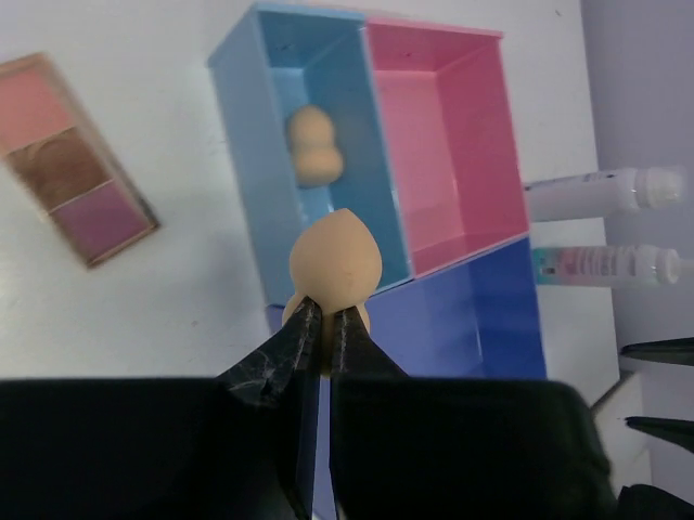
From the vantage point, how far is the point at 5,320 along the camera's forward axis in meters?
0.211

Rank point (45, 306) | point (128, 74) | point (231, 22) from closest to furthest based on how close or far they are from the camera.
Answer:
point (45, 306)
point (128, 74)
point (231, 22)

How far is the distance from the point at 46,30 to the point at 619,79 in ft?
2.237

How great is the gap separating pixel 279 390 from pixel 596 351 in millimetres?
658

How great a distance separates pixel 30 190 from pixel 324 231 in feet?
0.564

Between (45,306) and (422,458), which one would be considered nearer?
(422,458)

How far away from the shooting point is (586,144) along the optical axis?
1.935 ft

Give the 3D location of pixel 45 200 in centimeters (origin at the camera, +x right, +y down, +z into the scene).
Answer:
(-15.5, -3.2, 21.6)

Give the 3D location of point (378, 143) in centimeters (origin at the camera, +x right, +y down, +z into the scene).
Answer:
(2.0, -7.6, 27.0)

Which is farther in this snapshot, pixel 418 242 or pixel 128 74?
pixel 418 242

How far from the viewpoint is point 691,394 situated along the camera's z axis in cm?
62.9

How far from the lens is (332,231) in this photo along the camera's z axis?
0.449 ft

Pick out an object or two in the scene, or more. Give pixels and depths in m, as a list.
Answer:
- pink palette [74, 157]: 0.223 m
- gradient bottle [607, 263]: 0.427 m
- white tube [602, 195]: 0.385 m
- beige sponge [334, 255]: 0.133 m

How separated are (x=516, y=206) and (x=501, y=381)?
1.198ft

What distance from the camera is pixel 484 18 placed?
450 mm

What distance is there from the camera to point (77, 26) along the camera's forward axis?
0.230 meters

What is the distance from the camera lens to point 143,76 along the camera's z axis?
0.818 feet

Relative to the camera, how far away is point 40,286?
0.719ft
